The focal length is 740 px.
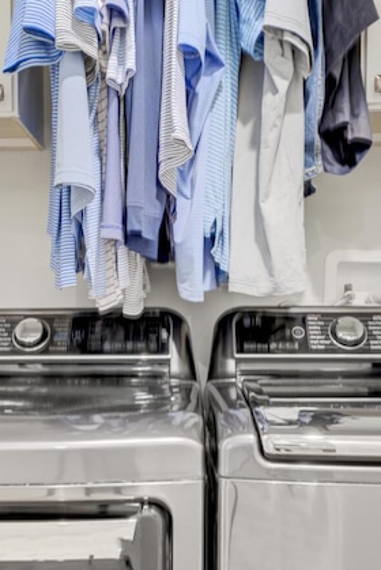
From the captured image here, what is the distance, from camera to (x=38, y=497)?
3.12 ft

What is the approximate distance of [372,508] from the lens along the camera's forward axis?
0.95 m

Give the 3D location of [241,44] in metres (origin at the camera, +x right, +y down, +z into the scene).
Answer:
(0.09, -0.44, 1.45)

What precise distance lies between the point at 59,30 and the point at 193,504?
85 centimetres

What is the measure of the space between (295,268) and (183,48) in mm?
440

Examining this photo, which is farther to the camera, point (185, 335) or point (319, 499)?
point (185, 335)

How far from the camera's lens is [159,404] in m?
1.21

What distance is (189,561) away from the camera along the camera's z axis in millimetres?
949

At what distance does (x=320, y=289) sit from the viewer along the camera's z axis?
1792mm

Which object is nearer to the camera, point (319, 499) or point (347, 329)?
point (319, 499)

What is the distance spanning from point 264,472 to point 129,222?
60 centimetres

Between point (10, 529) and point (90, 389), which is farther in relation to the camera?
point (90, 389)

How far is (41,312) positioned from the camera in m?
1.63

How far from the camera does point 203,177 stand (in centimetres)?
141

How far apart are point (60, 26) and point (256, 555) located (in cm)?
95

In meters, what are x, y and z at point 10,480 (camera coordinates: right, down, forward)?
(-0.24, 0.26, 0.95)

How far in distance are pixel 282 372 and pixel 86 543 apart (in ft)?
2.35

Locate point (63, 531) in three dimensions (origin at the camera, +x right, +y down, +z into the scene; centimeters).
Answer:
(-17, 33, 95)

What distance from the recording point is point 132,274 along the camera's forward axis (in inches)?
58.0

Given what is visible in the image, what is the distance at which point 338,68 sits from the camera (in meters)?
1.47

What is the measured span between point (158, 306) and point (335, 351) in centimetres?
40
